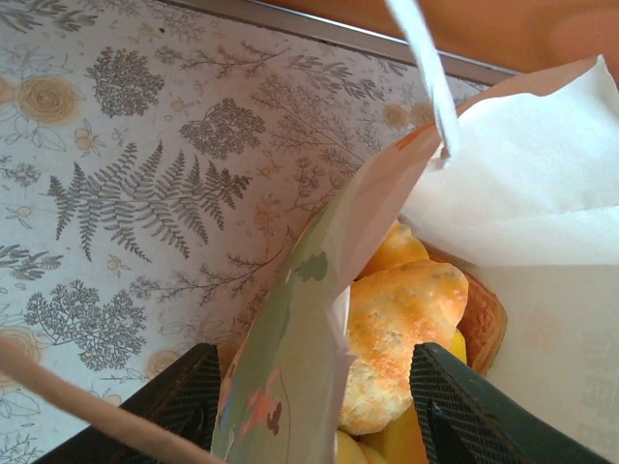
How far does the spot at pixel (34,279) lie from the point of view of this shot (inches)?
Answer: It's roughly 10.8 inches from the lens.
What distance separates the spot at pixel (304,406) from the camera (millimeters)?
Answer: It's about 131 millimeters away.
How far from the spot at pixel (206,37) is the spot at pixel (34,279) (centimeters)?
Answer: Roughly 25.1 centimeters.
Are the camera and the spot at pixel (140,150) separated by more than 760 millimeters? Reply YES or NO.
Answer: NO
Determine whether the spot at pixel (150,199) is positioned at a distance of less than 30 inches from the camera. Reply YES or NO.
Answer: YES
